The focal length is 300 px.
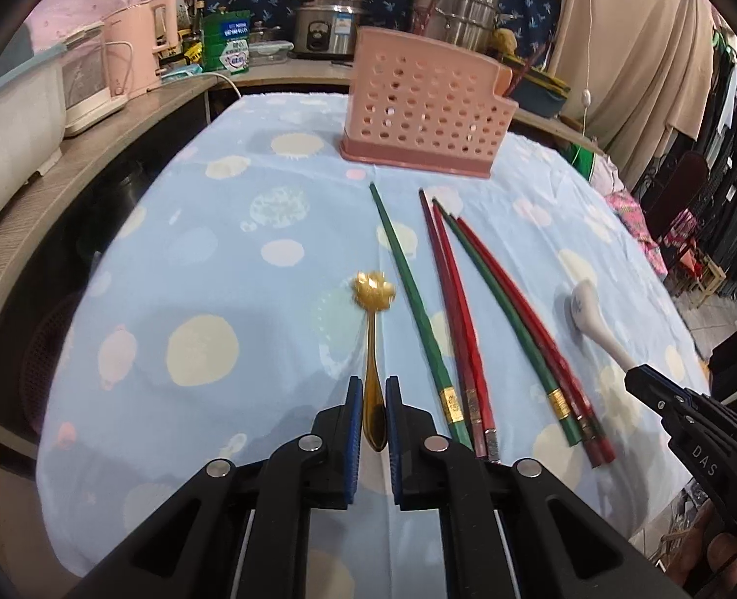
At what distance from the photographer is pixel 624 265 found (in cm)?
27.9

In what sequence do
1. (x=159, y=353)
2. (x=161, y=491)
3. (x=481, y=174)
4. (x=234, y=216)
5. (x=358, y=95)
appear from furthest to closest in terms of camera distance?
1. (x=481, y=174)
2. (x=358, y=95)
3. (x=234, y=216)
4. (x=159, y=353)
5. (x=161, y=491)

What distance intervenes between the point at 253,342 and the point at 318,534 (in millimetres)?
108

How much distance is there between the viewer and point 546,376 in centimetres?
16.9

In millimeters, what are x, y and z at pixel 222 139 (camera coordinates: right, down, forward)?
(-181, -198, 303)

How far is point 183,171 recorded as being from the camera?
25.6 centimetres

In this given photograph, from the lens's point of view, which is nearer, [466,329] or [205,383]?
[205,383]

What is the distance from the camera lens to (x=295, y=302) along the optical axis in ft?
0.598

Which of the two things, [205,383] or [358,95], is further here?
[358,95]

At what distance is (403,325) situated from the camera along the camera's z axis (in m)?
0.184

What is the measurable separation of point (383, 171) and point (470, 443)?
26.1 centimetres

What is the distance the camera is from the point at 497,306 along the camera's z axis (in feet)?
0.669

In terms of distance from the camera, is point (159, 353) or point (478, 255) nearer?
point (159, 353)

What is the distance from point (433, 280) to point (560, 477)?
15.9 centimetres

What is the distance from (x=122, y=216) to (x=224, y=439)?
21.76 inches

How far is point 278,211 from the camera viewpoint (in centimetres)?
23.2

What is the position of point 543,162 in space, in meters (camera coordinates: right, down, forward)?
(0.317, -0.253, 0.442)

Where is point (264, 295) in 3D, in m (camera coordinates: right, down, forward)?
(-0.065, -0.003, 0.182)

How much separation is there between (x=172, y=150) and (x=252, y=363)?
0.674 m

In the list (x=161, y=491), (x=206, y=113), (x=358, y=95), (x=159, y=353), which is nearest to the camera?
(x=161, y=491)

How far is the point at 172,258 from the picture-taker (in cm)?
18.8

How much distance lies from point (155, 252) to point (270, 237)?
96 millimetres

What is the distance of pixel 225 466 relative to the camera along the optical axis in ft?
0.201
